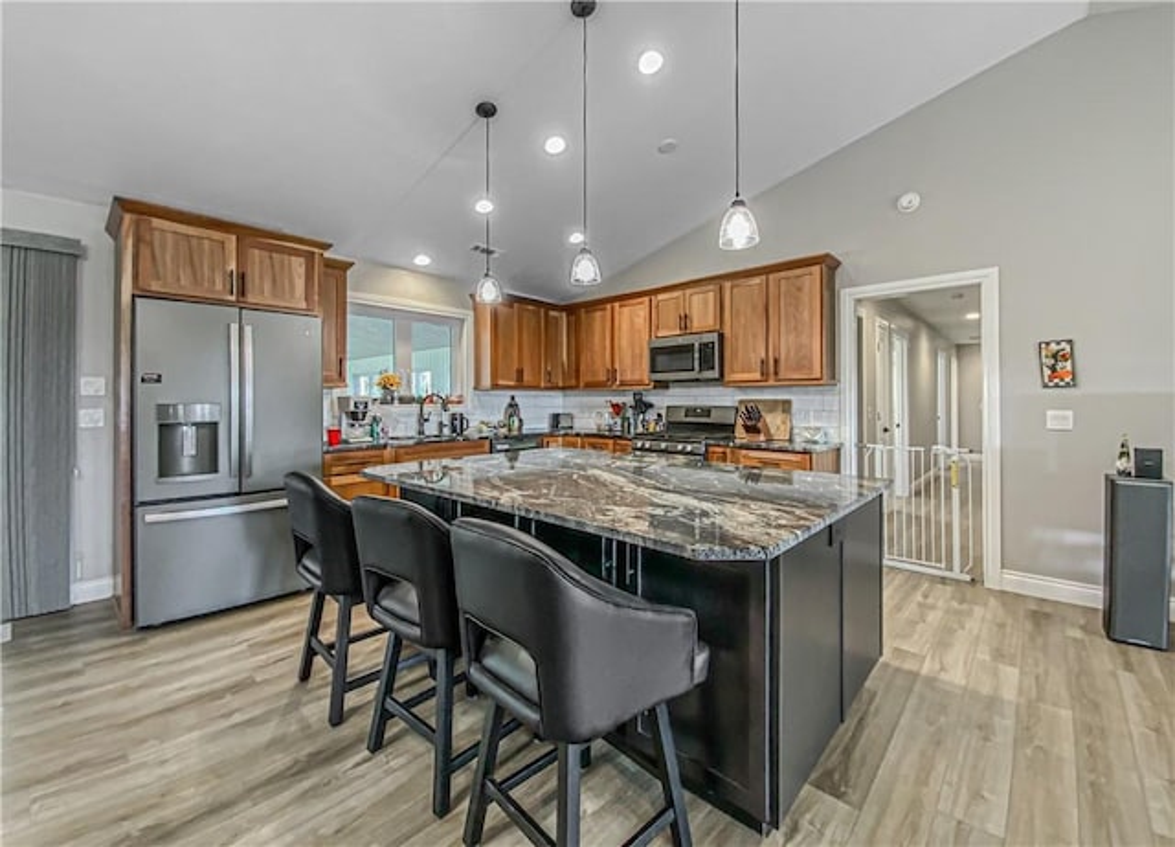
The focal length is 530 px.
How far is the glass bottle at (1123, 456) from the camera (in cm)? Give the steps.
Opposite edges: (1123, 435), (1123, 476)
Physical size ≈ 22.8 cm
Apparent size = 476 − 435 = 41 px
Distance = focal length × physical size ÷ apparent size = 530 × 22.8 ÷ 41 = 294.7 cm
